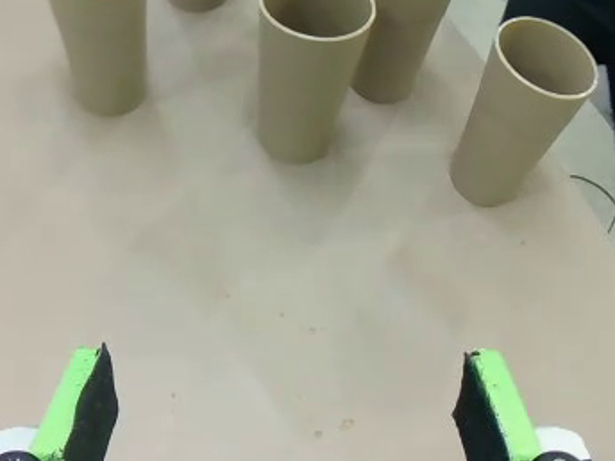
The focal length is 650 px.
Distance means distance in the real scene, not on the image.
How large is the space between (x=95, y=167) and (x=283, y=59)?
0.670 feet

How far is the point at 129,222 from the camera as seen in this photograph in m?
0.53

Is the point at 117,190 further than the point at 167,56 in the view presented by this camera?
No

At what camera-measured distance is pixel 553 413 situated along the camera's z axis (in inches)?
19.09

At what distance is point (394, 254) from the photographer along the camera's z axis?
54.1 centimetres

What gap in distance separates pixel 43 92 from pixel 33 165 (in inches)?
3.52

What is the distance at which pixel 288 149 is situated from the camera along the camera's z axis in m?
0.56

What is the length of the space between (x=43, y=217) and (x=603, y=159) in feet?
5.89

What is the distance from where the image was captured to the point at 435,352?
0.50 meters

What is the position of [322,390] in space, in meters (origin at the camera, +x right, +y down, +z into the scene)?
(0.013, 0.120, 0.475)

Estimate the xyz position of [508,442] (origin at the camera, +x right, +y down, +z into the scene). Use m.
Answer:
(0.035, 0.037, 0.104)

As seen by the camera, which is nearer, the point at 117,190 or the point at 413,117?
the point at 117,190

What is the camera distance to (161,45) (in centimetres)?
63.4

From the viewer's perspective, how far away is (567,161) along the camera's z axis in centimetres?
184.4

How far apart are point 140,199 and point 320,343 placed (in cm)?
19.7

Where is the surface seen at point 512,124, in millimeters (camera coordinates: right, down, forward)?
(160, -80, 478)

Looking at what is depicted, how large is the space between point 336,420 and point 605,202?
159.4 centimetres

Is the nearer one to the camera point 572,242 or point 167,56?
point 572,242

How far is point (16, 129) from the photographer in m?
0.56

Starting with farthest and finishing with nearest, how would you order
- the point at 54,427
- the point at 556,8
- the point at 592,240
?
the point at 556,8
the point at 592,240
the point at 54,427

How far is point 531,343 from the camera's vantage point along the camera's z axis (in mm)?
513

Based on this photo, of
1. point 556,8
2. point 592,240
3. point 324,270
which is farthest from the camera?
point 556,8

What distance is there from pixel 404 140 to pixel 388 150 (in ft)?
0.07
